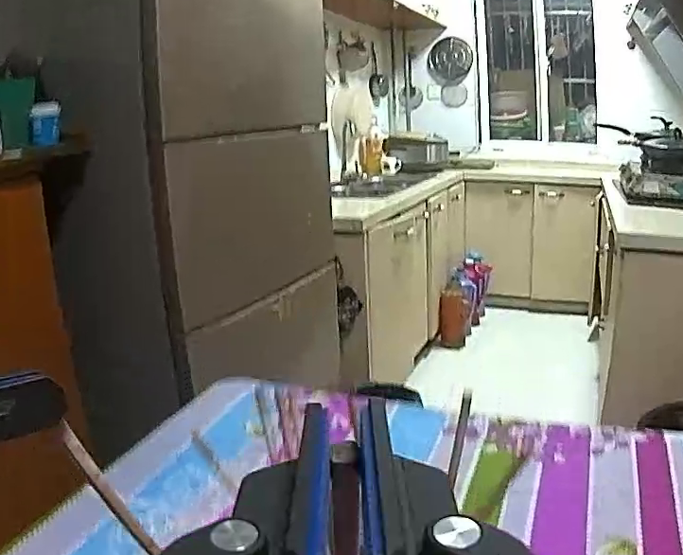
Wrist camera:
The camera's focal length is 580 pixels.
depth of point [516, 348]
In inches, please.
Roughly 109.7 in

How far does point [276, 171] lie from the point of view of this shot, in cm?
Roughly 124.5 cm

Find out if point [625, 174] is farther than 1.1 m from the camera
Yes

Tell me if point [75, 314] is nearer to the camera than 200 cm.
Yes

